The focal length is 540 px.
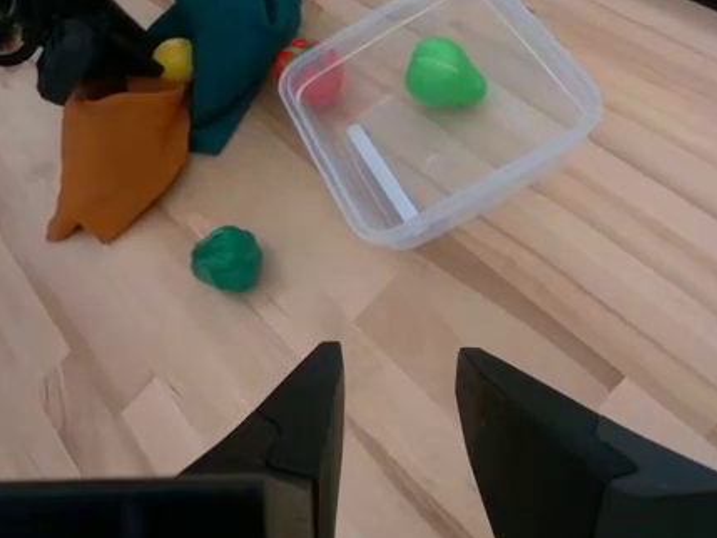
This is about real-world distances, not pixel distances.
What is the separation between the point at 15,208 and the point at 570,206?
514 millimetres

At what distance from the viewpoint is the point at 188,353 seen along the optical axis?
420 millimetres

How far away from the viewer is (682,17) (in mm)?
410

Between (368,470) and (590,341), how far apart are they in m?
0.16

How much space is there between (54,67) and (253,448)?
0.42 m

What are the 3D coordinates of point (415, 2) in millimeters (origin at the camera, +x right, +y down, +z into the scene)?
(43, -205, 423)

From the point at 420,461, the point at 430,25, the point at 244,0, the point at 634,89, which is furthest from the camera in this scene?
the point at 430,25

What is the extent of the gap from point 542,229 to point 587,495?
338 millimetres

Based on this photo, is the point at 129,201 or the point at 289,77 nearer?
the point at 289,77

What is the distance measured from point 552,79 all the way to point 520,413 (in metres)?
0.40

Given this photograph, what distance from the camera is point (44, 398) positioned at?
444 millimetres

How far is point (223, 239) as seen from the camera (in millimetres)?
402

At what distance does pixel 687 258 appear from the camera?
34.7 centimetres

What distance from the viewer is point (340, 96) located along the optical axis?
467 millimetres

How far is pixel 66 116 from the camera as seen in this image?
0.45 m

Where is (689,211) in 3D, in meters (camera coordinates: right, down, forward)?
(0.214, -0.037, 0.357)

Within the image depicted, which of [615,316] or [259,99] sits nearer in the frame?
[615,316]

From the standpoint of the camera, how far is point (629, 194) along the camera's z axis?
371 mm

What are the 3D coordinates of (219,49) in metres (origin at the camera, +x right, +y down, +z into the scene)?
(-0.115, -0.181, 0.448)

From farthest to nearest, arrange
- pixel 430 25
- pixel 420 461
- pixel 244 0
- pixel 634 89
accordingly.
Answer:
pixel 430 25 > pixel 244 0 > pixel 634 89 > pixel 420 461

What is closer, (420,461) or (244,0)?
(420,461)

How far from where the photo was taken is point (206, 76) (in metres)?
0.46

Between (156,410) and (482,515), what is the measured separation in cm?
24.8
